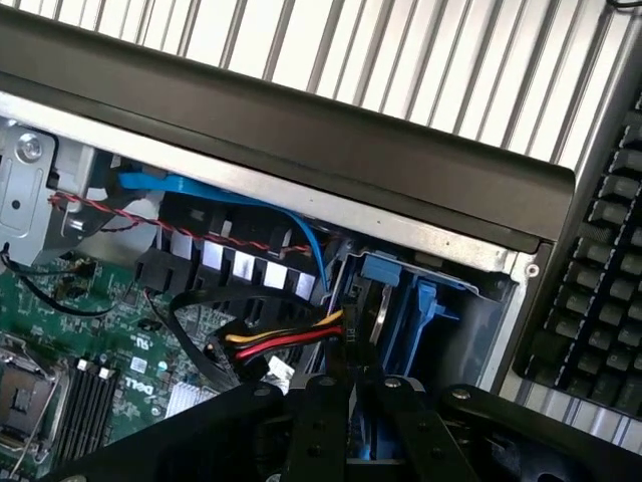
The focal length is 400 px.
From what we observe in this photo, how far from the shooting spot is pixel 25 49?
17.1 centimetres

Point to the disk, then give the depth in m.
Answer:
(381, 313), 0.182 m

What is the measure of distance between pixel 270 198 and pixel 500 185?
0.090 meters

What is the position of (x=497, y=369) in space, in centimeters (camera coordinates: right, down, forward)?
(7.1, 5.0, 15.7)

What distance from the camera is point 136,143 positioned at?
0.549 ft

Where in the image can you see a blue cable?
(191, 189)

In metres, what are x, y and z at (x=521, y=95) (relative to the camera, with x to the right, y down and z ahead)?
(0.162, -0.121, 0.316)

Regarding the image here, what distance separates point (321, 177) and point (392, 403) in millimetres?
93

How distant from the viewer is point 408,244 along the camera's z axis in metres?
0.156

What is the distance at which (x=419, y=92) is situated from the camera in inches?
12.77

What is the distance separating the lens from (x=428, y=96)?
0.324 m

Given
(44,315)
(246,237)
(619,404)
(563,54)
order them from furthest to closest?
(44,315)
(563,54)
(619,404)
(246,237)

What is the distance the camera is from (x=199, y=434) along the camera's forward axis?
0.260 feet

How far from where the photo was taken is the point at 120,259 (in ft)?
1.137

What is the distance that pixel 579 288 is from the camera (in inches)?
11.08

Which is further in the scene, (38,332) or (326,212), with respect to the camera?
(38,332)

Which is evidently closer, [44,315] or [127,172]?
[127,172]

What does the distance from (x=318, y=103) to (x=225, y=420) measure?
0.123 meters

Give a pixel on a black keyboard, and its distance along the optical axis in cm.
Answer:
[601,251], 27.6 cm

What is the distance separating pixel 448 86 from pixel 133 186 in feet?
0.842
